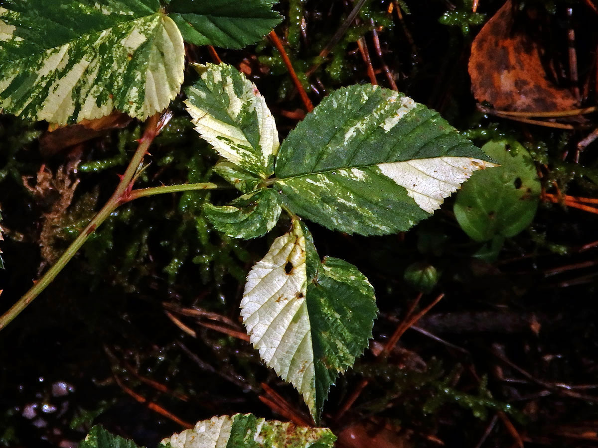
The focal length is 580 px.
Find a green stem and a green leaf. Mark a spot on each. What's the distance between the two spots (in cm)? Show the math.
Green stem: at (170, 189), depth ≈ 14.0 cm
Green leaf: at (372, 162), depth ≈ 14.1 cm
Offset in the image plane ≈ 4.9 cm
Depth offset = 14.1 − 14.0 = 0.1 cm
Total distance = √(offset in the image plane² + depth offset²) = √(4.9² + 0.1²) = 4.9 cm
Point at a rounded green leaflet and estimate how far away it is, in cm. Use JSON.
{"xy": [499, 194], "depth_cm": 16.3}
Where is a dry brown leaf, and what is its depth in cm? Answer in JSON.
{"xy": [80, 132], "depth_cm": 16.9}
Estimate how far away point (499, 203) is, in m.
0.16
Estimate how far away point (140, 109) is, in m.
0.13
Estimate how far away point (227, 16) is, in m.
0.13
